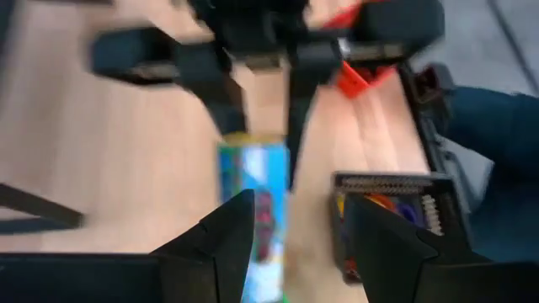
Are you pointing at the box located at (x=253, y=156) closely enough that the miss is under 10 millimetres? no
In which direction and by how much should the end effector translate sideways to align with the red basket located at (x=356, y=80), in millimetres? 106 to the right
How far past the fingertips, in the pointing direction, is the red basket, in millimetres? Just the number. 295
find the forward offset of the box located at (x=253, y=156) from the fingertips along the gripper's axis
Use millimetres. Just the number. 34
